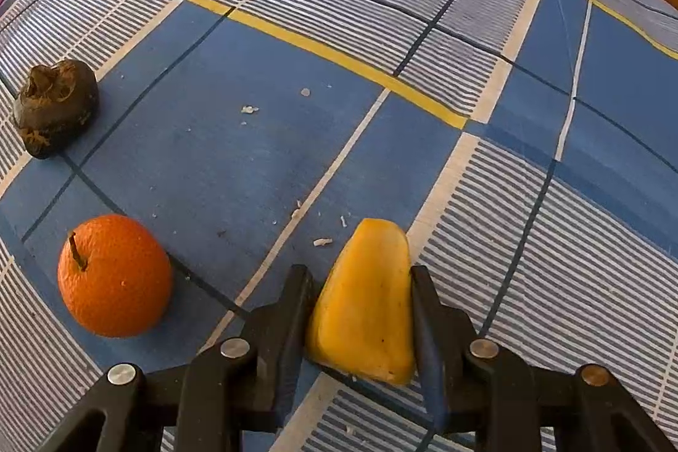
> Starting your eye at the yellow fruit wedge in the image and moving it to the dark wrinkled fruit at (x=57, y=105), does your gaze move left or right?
left
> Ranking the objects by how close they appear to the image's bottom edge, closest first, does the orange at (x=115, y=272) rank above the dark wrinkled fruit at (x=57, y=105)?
yes
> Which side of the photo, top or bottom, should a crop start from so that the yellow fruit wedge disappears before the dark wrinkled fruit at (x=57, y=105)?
bottom
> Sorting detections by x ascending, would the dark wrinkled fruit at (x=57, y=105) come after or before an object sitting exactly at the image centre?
before
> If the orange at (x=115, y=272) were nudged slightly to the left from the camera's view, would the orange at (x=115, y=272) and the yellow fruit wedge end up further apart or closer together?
further apart
